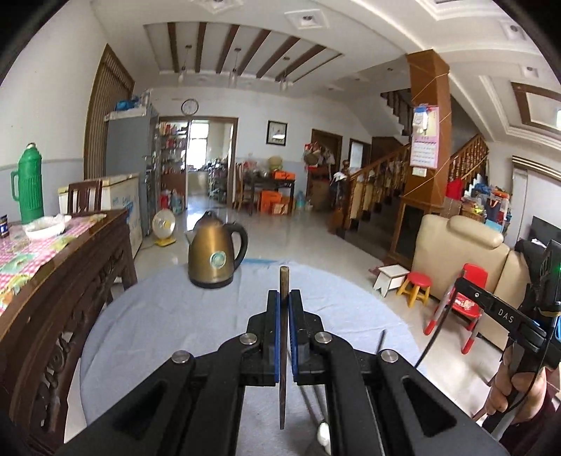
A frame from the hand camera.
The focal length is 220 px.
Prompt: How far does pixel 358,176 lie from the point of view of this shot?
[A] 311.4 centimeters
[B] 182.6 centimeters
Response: [A] 311.4 centimeters

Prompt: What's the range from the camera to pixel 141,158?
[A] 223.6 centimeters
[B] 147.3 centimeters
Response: [A] 223.6 centimeters

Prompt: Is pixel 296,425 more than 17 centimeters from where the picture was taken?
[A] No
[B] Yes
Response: [B] Yes

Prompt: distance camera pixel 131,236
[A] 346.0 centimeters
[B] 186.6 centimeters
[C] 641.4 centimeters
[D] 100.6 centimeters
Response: [B] 186.6 centimeters

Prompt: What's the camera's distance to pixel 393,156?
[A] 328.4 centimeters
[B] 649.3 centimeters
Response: [A] 328.4 centimeters

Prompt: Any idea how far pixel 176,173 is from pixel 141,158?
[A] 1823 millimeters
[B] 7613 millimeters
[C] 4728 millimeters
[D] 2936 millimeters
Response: [A] 1823 millimeters

